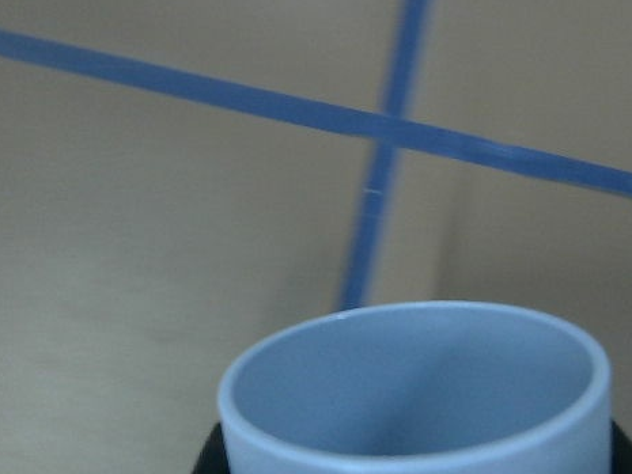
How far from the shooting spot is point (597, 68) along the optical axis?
8.35 inches

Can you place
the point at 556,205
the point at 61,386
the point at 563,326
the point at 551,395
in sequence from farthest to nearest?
1. the point at 61,386
2. the point at 556,205
3. the point at 563,326
4. the point at 551,395

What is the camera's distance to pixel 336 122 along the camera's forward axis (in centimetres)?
22.5

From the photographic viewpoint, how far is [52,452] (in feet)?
0.78

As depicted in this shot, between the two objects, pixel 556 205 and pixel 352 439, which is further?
pixel 556 205

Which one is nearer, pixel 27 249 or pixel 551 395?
pixel 551 395

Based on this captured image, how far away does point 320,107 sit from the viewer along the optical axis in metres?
0.23

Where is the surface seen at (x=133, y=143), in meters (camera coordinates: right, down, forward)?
(-0.066, -0.034, 0.234)

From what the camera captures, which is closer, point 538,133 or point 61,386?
point 538,133

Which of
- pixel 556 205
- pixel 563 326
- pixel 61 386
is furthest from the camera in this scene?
pixel 61 386

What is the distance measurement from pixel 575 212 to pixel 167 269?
0.15 metres

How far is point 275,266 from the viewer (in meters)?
0.23

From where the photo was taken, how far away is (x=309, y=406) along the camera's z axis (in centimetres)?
15.7

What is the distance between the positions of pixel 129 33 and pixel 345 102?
3.32 inches

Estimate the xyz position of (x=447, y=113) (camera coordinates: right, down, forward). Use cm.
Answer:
(4.7, -4.4, 21.9)

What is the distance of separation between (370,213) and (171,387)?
0.09 metres

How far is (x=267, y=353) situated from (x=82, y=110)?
0.420 feet

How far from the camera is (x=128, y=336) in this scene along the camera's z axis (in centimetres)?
23.4

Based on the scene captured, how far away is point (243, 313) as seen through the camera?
229 mm

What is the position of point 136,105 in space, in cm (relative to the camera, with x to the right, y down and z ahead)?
(-6.5, -4.8, 23.5)

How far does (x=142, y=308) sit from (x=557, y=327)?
14.4 cm

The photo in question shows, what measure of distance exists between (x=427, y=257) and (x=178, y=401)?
0.335 ft

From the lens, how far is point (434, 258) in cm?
22.0
